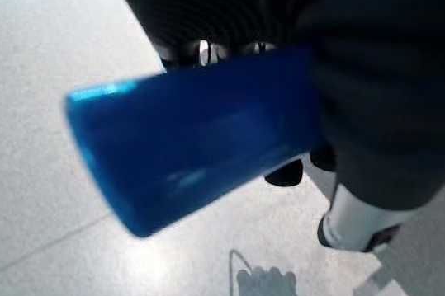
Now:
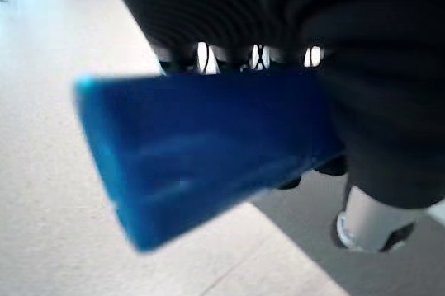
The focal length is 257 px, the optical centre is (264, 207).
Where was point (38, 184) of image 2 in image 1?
[6, 35]
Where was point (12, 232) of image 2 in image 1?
out of view
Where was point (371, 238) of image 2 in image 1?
on the gripper
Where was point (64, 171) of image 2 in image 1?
[34, 26]
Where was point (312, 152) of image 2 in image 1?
on the gripper
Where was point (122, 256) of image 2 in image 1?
hidden
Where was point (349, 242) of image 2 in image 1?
on the gripper
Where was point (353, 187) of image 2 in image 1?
on the gripper
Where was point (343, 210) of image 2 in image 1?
on the gripper
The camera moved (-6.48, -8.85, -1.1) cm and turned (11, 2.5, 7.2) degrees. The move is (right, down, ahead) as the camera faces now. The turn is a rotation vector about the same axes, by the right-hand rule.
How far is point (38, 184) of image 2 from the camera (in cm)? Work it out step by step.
Match in image 1: (6, 35)
Lens distortion: too large to triangulate
Depth ≈ 38.4 cm
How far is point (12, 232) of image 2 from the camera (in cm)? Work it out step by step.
Match in image 1: out of view, so can't triangulate
Depth ≈ 33.2 cm
